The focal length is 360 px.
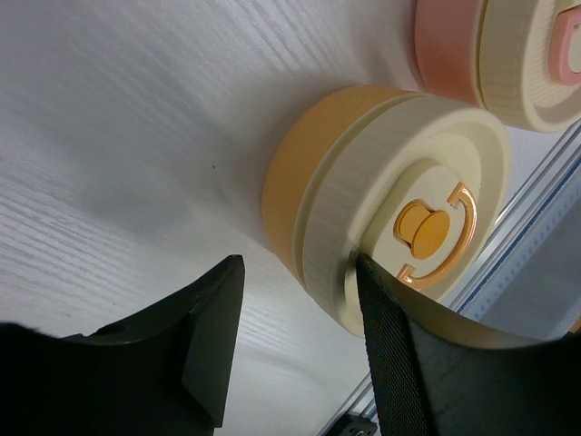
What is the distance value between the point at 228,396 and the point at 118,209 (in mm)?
158

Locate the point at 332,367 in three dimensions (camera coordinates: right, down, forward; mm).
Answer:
(32, 125, 298)

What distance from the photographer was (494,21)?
0.483ft

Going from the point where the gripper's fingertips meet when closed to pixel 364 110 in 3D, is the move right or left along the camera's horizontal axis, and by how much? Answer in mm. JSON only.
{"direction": "right", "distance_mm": 28}

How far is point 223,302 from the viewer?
0.112 meters

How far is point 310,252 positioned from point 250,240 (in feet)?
0.176

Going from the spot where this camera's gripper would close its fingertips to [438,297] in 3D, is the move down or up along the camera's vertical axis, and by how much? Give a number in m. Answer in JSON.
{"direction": "down", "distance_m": 0.024}

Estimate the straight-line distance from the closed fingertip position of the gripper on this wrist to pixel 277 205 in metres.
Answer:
0.030

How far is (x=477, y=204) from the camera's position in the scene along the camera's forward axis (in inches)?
7.12

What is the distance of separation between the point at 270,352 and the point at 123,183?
0.156 metres

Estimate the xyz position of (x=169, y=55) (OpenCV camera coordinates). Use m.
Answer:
(-0.047, -0.061, 0.132)

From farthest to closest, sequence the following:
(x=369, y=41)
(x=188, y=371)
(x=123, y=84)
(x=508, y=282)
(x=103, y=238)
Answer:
(x=508, y=282) > (x=369, y=41) > (x=103, y=238) > (x=123, y=84) > (x=188, y=371)

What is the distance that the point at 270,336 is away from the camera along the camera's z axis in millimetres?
235

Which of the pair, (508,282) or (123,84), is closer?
(123,84)

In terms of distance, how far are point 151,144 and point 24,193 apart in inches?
1.86

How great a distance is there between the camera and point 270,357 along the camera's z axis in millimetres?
246

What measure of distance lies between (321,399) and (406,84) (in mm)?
265

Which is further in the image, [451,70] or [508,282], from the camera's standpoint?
[508,282]

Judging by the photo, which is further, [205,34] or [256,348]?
[256,348]

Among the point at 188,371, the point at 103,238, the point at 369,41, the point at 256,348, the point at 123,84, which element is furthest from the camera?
the point at 256,348

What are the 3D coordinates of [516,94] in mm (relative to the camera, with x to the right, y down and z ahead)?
(100, -56, 159)

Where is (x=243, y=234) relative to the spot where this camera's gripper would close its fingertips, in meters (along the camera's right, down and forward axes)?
(-0.028, -0.011, 0.038)

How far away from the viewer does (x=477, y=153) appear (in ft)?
0.525

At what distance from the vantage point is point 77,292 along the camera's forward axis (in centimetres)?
15.2

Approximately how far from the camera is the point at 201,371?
0.090 metres

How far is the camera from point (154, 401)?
65 mm

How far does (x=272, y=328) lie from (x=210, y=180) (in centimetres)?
11.6
